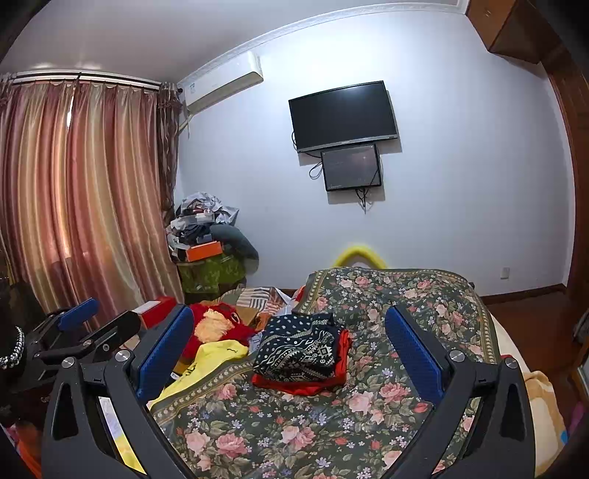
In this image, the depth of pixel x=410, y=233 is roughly 1447 mm.
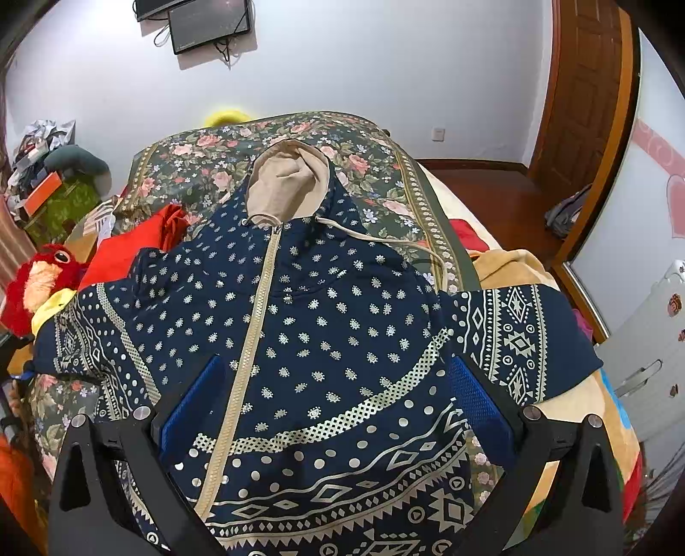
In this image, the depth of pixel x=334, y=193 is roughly 379 mm.
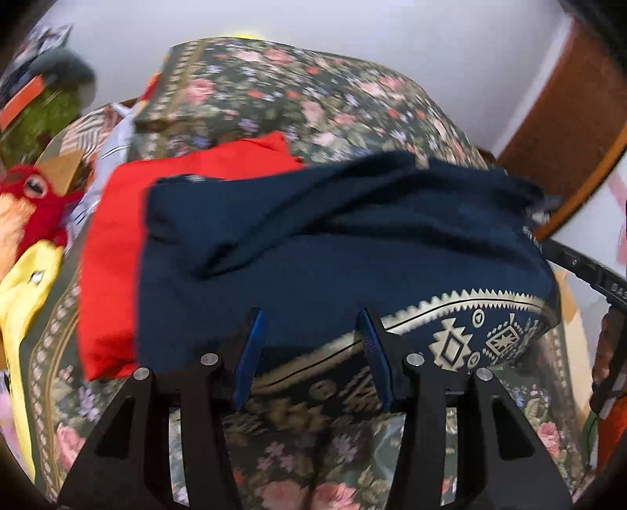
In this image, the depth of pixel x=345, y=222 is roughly 154 mm.
